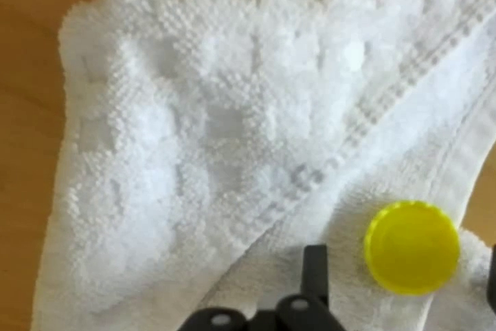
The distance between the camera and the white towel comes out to 13.5 centimeters.
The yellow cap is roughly 3.1 centimeters across.
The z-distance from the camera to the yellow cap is 16.2 centimeters.
